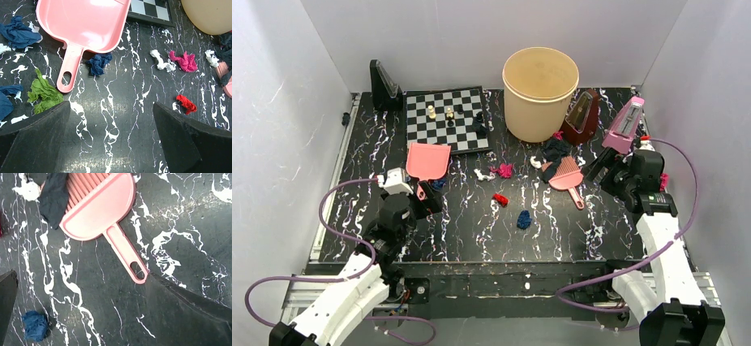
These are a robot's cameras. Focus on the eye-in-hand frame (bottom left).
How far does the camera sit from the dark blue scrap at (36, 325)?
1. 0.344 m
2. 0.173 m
1

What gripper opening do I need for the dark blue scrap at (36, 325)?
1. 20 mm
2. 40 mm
2

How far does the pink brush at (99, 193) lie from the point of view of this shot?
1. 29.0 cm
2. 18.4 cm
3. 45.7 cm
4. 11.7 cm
1

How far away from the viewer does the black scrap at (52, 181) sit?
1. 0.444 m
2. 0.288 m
2

